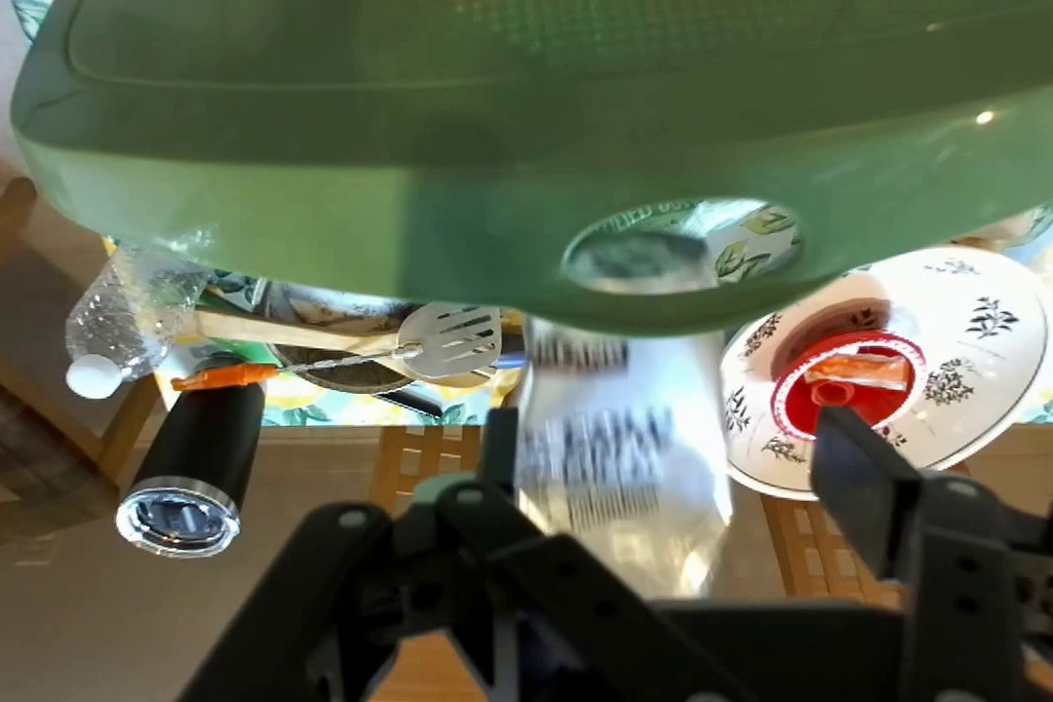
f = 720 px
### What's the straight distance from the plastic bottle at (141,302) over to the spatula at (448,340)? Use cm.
22.8 cm

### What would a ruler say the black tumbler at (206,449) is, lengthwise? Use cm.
14.6 cm

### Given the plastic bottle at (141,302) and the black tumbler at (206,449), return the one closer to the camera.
The plastic bottle

